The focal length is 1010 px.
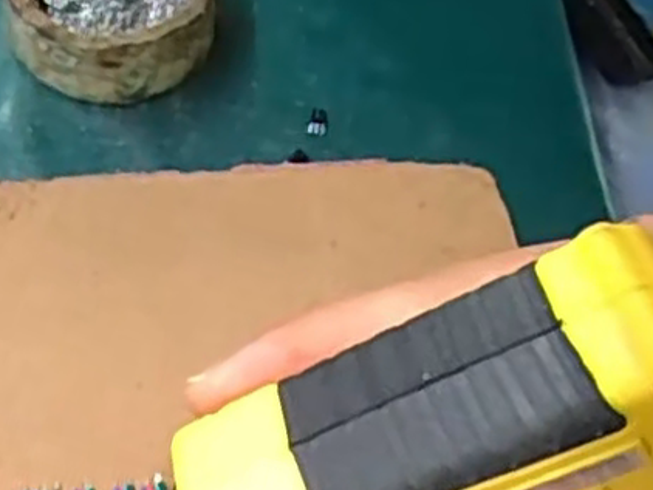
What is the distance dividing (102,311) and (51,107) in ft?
0.348

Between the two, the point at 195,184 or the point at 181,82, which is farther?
the point at 181,82

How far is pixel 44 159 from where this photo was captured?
1.211ft

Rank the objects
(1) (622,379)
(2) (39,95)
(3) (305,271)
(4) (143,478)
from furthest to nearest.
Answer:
1. (2) (39,95)
2. (3) (305,271)
3. (4) (143,478)
4. (1) (622,379)

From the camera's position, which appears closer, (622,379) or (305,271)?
(622,379)

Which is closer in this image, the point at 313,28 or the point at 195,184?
the point at 195,184

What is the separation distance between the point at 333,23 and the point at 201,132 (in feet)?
0.267

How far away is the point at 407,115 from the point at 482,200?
58mm

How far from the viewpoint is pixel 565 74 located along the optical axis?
0.437 metres

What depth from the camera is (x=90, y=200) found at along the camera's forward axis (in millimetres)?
344

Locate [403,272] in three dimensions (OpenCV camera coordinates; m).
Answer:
(0.025, 0.009, 0.345)

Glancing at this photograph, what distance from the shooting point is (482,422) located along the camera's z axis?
142 mm

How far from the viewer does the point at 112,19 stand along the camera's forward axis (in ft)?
1.273

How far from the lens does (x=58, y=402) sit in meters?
0.302

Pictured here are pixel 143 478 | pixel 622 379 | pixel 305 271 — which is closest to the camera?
pixel 622 379

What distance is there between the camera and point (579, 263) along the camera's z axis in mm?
146

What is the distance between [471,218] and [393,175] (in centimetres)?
3.0

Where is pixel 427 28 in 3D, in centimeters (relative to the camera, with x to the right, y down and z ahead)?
(4.4, -9.7, 46.1)

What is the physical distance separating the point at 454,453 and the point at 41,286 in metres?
0.214

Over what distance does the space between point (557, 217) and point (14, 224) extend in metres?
0.191

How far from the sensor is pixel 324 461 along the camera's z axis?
0.486 ft

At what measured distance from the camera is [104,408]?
303 mm

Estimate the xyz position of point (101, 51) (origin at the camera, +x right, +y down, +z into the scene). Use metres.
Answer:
(-0.082, -0.071, 0.362)
